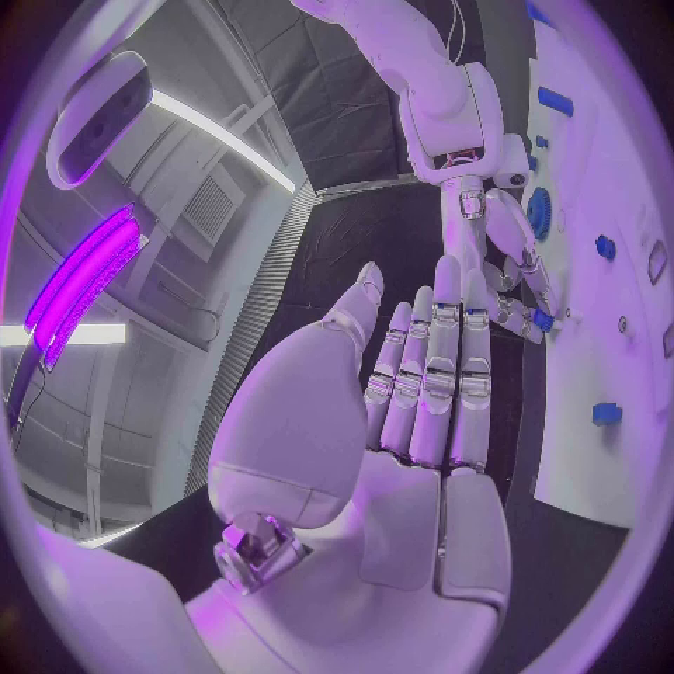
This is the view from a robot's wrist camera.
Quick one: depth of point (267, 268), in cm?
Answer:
150.7
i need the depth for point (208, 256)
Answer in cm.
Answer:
163.2
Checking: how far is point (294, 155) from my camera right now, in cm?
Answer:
205.2
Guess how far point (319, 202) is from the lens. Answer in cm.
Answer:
143.1
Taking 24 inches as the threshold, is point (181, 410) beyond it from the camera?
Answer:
yes
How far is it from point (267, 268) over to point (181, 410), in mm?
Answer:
1322
